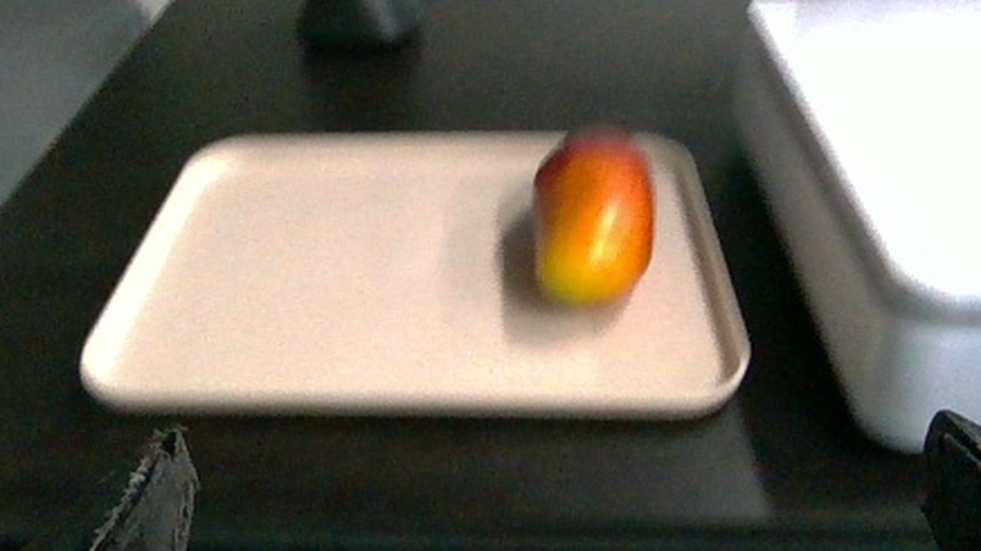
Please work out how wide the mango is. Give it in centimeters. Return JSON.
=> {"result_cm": 5.7}
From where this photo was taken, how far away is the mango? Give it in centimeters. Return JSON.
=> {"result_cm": 42.6}
